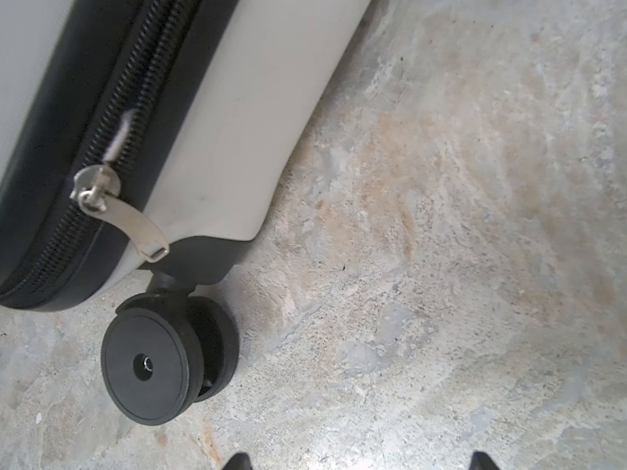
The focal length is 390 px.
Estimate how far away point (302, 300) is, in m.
0.212
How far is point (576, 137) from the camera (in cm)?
16.2
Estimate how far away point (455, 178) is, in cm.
18.2
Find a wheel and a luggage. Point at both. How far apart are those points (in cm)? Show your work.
Wheel: pixel (169, 341), depth ≈ 19.1 cm
Luggage: pixel (80, 48), depth ≈ 11.3 cm
Offset across the image ≈ 9.7 cm
Depth offset = 19.1 - 11.3 = 7.8 cm
Distance = sqrt(offset across the image^2 + depth offset^2) = sqrt(9.7^2 + 7.8^2) = 12.4 cm
